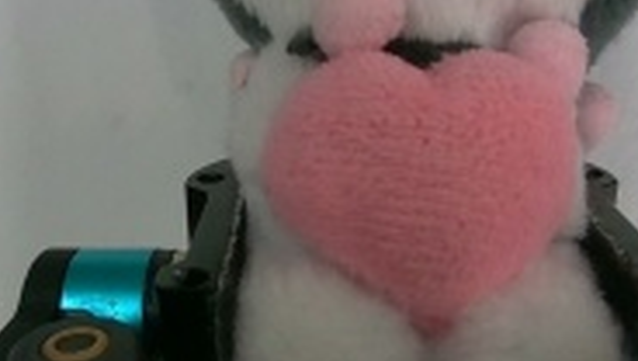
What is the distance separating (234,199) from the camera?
9.0 cm

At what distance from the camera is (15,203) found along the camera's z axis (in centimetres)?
14.2

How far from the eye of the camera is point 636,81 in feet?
0.467

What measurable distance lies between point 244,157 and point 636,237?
45mm

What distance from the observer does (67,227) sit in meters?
0.141

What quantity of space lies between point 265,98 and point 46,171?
7.8 cm

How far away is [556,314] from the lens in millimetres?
74

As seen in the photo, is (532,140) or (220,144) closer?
(532,140)

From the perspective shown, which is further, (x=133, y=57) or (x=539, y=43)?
(x=133, y=57)

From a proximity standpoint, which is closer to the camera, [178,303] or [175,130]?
[178,303]

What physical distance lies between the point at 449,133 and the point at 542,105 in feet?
0.033

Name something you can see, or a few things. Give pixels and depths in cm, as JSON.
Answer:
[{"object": "plush toy", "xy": [414, 119], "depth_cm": 6.9}]

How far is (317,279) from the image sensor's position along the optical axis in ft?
0.246

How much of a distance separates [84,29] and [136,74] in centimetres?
1.4

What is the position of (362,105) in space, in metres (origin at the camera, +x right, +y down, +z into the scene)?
(0.004, -0.007, 0.070)

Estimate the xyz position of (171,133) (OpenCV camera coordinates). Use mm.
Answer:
(-28, -9, 144)

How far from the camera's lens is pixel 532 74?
0.073 meters

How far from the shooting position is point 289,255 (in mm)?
77
